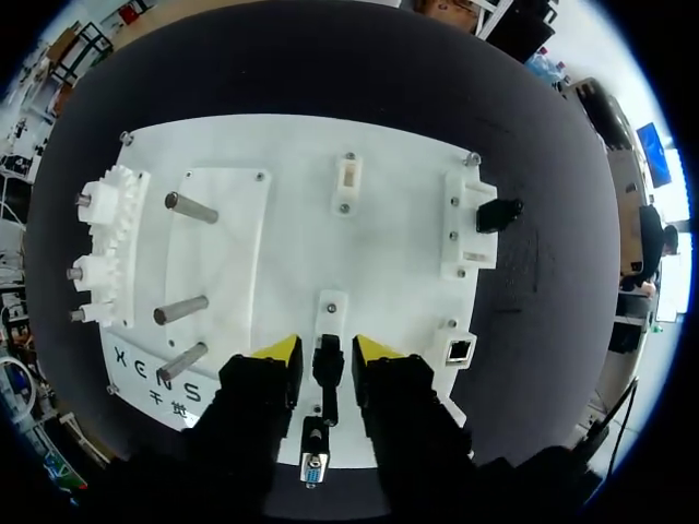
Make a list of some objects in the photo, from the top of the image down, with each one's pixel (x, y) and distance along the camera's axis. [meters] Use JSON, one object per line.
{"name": "metal peg", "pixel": [176, 202], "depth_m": 0.078}
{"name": "white task board", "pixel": [256, 231], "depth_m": 0.121}
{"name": "metal peg", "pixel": [164, 316], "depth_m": 0.075}
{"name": "metal peg", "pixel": [170, 370], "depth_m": 0.076}

